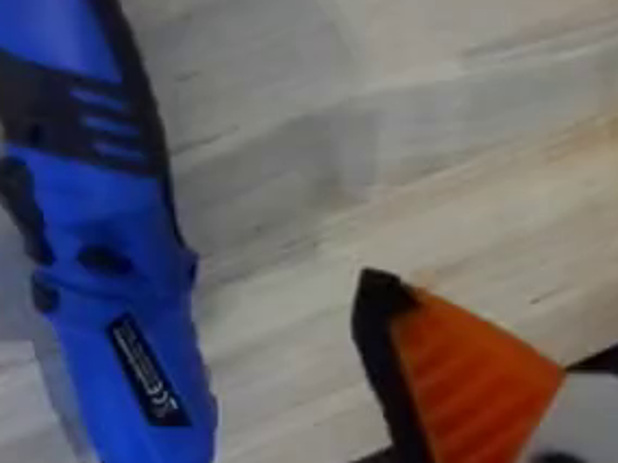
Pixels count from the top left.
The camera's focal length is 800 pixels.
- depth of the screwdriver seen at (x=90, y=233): 22.9 centimeters
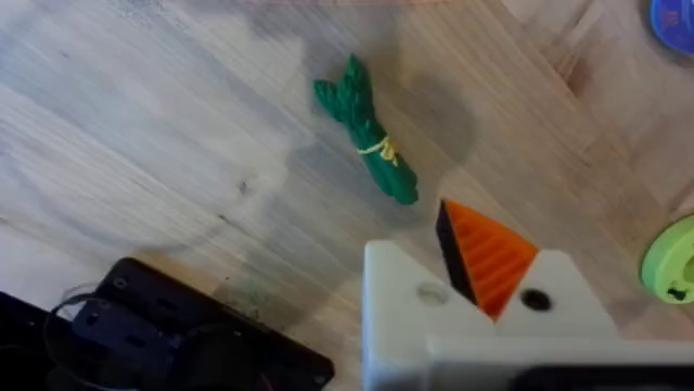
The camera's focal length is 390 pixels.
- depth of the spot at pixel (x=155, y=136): 25.0 centimeters
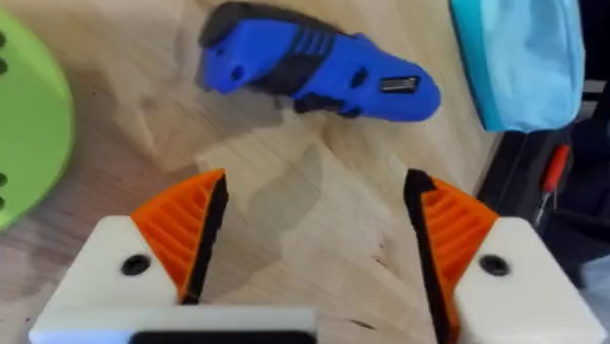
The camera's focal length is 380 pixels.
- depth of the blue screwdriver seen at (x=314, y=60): 20.2 centimeters
